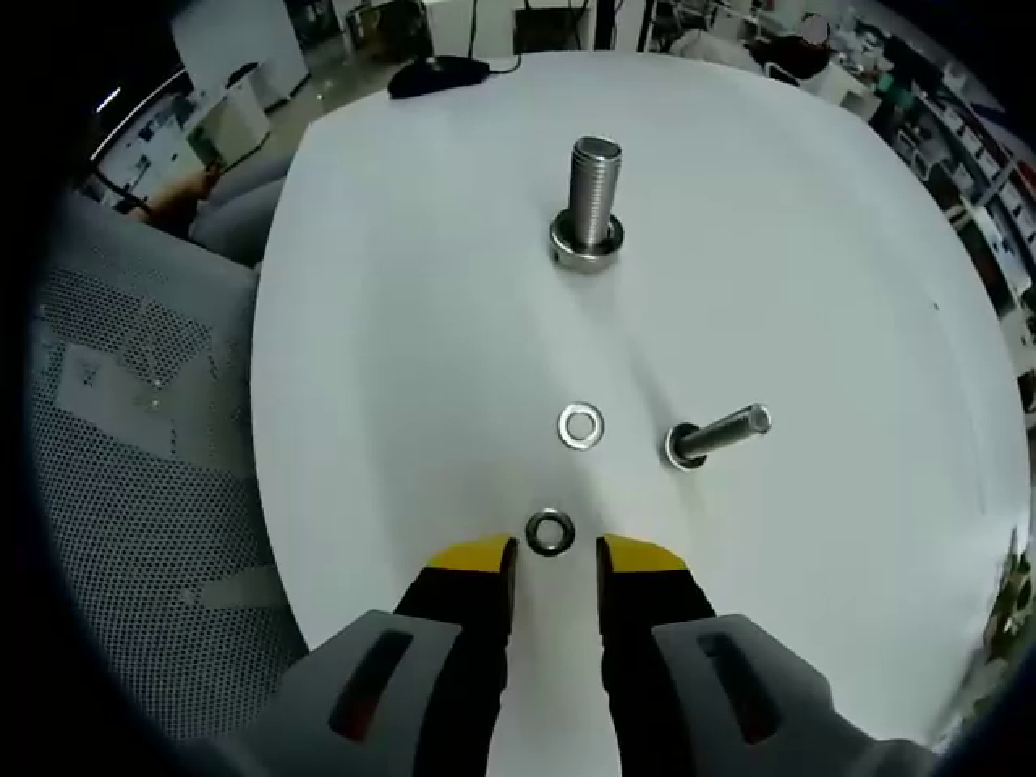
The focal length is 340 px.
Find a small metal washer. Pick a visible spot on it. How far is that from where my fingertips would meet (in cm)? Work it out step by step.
Where the fingertips would meet: pixel (572, 526), depth ≈ 12.8 cm
Small metal washer: pixel (577, 411), depth ≈ 13.9 cm
Forward = object depth - fingertip depth = 13.9 - 12.8 = 1.1 cm
Right of the fingertips ≈ 0.2 cm
Down from the fingertips ≈ -4.5 cm
Total distance = √(forward² + right² + down²) = √(1.1² + 0.2² + (-4.5)²) = 4.6 cm
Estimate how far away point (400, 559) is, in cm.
12.0
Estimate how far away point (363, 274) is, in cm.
16.4
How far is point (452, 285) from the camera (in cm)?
15.9
